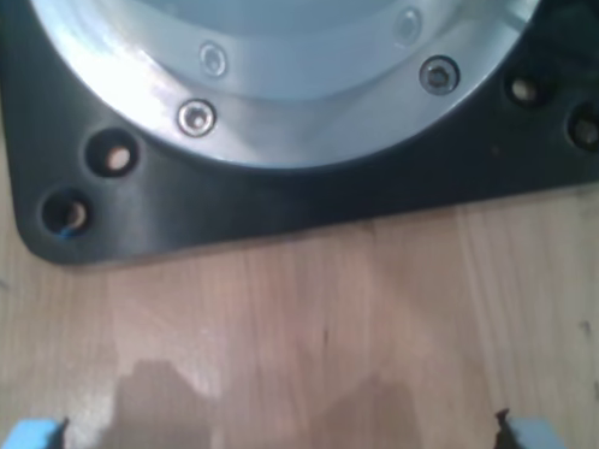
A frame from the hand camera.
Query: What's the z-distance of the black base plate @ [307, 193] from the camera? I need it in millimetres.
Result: 158 mm.
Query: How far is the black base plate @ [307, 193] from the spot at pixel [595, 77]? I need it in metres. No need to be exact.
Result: 0.07 m.
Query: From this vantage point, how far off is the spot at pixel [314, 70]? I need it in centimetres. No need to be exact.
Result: 12 cm.
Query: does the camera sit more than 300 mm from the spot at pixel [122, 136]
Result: No.
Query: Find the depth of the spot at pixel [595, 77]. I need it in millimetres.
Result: 168 mm.
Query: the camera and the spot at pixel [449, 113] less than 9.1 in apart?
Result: Yes.
